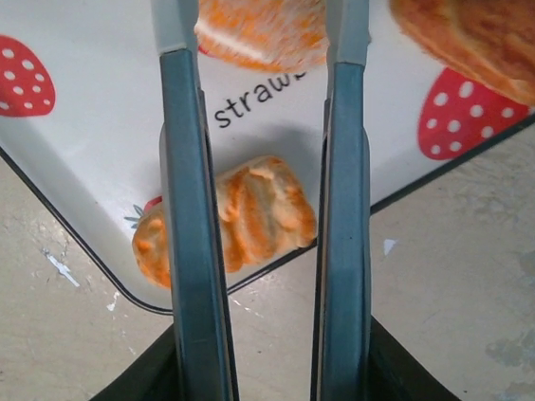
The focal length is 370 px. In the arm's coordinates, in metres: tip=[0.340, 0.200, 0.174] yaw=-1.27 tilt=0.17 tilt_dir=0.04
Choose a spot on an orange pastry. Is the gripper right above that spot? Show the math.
Orange pastry: at (260, 12)
Where the gripper would land: (266, 188)
Offset right in the picture ≈ -0.001 m
Offset up in the picture ≈ 0.094 m
Picture right, in the arm's axes = (cos(yaw), sin(yaw)) = (cos(-1.27), sin(-1.27)) = (0.296, -0.955)
Picture up, in the arm's axes = (-sin(yaw), cos(yaw)) = (0.955, 0.296)
Move = offset right * picture right + offset up * picture up = -0.001 * (0.296, -0.955) + 0.094 * (0.955, 0.296) = (0.089, 0.029) m
New position = tip + move = (0.340, 0.200) + (0.089, 0.029) = (0.429, 0.229) m
Distance to move = sqrt(0.089^2 + 0.029^2) = 0.094 m
Lined up (within 0.02 m)? 0.094 >= 0.02, so no
